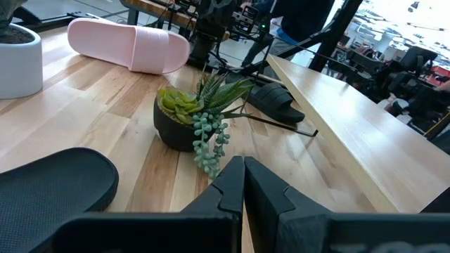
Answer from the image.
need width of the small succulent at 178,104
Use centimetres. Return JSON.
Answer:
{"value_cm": 5.6}
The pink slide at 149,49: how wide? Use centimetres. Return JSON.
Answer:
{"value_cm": 8.9}
